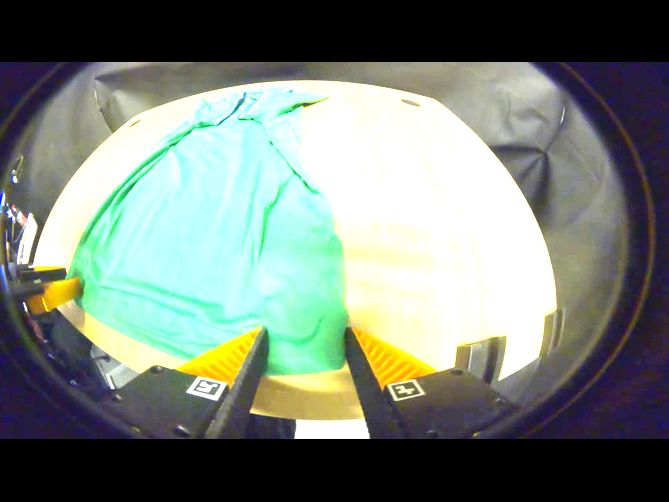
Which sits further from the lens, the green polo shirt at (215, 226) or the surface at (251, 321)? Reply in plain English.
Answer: I'd go with the green polo shirt at (215, 226).
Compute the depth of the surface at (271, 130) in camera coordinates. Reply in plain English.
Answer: Roughly 24.2 cm from the viewpoint.
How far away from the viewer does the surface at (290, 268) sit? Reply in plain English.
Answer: About 16.3 cm from the camera.
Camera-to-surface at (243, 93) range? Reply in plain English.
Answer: Close to 29.5 cm.
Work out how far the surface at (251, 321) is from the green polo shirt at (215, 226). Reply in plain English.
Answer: Around 10.4 cm.
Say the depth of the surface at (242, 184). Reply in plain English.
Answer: The surface at (242, 184) sits about 19.5 cm away.
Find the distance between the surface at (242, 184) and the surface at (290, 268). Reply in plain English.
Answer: Around 11.7 cm.
